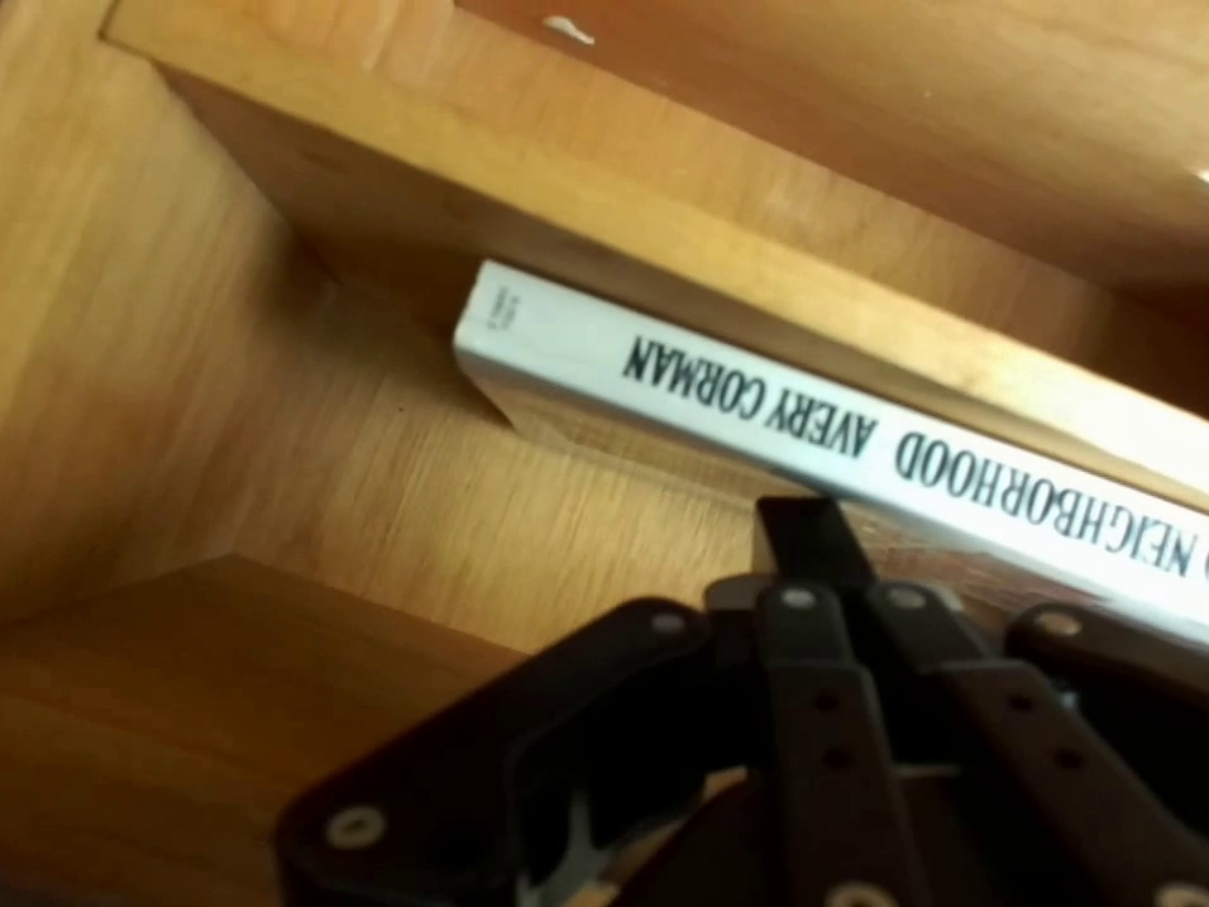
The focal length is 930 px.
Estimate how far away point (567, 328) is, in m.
0.139
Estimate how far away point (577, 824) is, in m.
0.107
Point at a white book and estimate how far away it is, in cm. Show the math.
Position in the image: (1176, 567)
Edge pixels: (934, 539), (973, 431)
Apparent size = sqrt((973 - 934)^2 + (539 - 431)^2) = 115 px
True size: about 1.8 cm
Distance = focal length * true size / apparent size = 930 * 1.8 / 115 = 14.6 cm
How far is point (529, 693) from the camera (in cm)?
10.5
